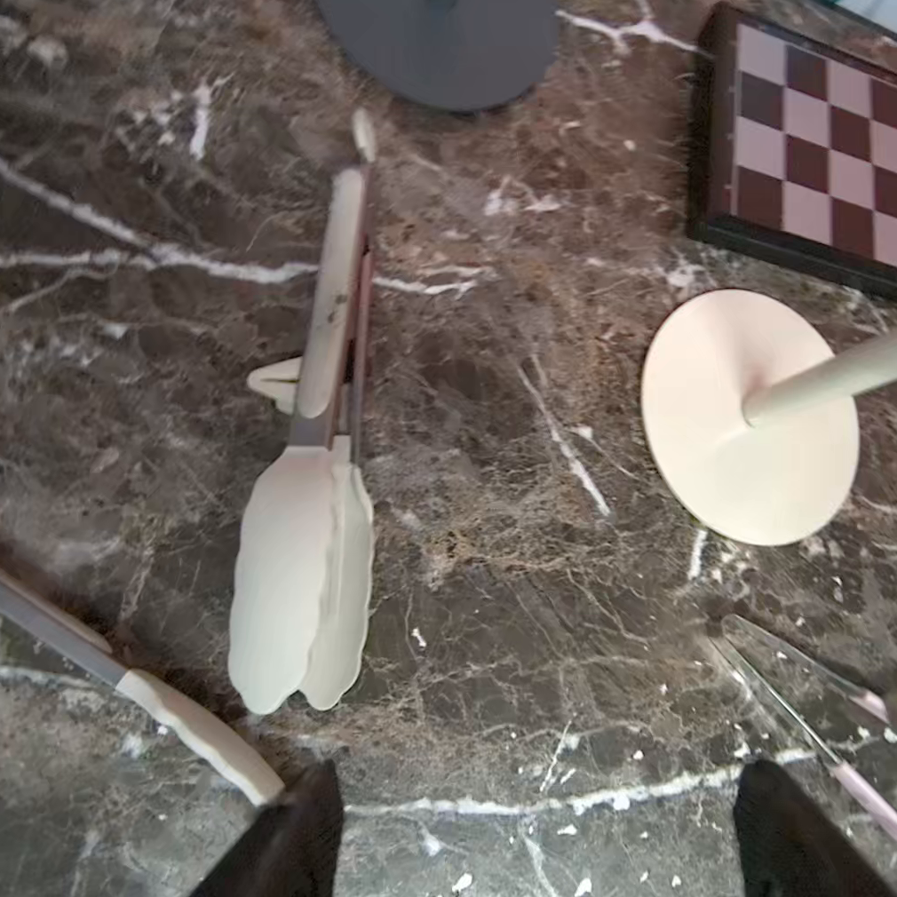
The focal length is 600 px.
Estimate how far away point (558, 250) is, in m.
0.33
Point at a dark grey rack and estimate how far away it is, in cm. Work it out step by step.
Location: (439, 33)
Edge pixels: (324, 23), (557, 23)
Span in the image = 557 − 324 = 233 px
True span ≈ 13.5 cm
Distance = focal length × true span ÷ span in the image = 600 × 13.5 ÷ 233 = 34.8 cm
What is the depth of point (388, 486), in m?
0.28
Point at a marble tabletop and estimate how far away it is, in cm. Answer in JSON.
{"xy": [476, 597], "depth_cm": 27.9}
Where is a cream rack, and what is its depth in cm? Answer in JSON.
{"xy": [750, 417], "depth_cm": 33.1}
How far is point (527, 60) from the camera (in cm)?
34.9
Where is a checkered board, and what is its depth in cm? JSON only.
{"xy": [883, 144], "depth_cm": 37.8}
